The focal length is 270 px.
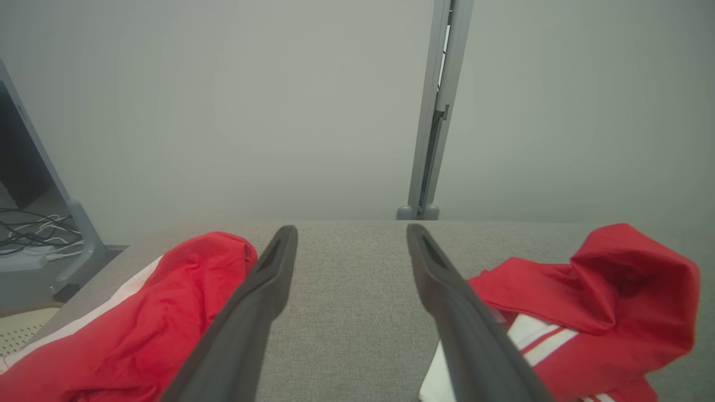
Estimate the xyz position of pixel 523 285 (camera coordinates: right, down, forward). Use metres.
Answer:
(0.158, 0.068, 0.257)

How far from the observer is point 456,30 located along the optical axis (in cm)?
54.5

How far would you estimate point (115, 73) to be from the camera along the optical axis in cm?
58.3

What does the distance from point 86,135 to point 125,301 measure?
64.7 centimetres

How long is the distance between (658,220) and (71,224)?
2.071 meters

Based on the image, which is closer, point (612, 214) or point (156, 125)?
point (156, 125)

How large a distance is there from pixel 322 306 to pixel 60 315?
315mm

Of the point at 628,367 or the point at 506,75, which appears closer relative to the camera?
the point at 628,367

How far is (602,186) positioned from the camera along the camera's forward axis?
710mm

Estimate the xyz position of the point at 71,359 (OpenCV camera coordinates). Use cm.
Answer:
(-22.1, 11.3, 19.9)

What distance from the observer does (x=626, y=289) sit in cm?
22.2

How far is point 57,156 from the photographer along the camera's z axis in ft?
2.260

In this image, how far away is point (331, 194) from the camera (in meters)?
0.738

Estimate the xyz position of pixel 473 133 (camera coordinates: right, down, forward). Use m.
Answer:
(0.277, -0.192, 0.651)

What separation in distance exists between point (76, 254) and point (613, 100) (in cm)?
165.8

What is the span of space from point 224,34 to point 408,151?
46.7cm

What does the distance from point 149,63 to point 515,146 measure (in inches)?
33.74

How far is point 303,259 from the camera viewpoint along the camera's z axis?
1.203 feet

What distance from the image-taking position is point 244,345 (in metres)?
0.061

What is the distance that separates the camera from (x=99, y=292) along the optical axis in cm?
32.9

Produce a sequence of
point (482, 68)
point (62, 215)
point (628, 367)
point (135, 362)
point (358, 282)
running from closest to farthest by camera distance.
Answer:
1. point (628, 367)
2. point (135, 362)
3. point (358, 282)
4. point (482, 68)
5. point (62, 215)

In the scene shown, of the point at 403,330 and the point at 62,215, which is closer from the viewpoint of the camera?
the point at 403,330

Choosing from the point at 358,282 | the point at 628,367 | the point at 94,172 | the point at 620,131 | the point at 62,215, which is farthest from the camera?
the point at 62,215
